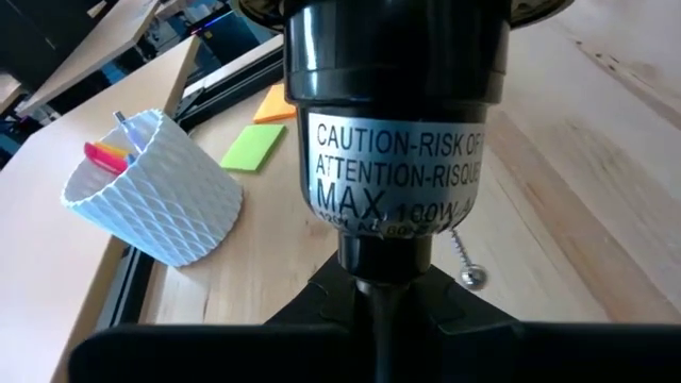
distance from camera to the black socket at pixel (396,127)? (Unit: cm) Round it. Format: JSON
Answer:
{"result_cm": 6}
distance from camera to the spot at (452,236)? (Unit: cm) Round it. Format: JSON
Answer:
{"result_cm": 26}
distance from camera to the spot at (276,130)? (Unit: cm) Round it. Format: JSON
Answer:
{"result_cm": 44}
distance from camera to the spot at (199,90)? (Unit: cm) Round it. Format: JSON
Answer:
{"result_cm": 61}
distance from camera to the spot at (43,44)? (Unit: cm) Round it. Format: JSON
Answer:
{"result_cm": 208}
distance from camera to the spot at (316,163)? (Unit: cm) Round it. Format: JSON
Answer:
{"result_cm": 7}
